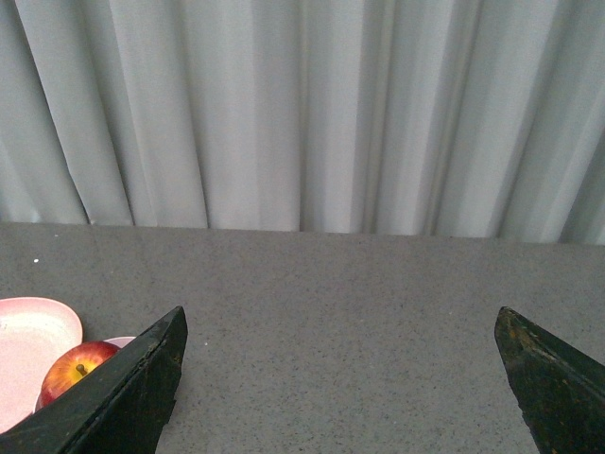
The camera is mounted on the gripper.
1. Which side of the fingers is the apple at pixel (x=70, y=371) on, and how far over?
20.9 cm to the left
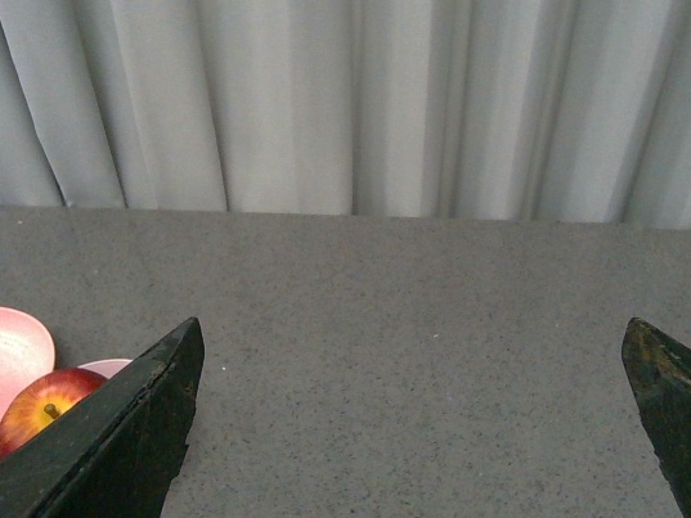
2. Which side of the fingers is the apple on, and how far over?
21.3 cm to the left
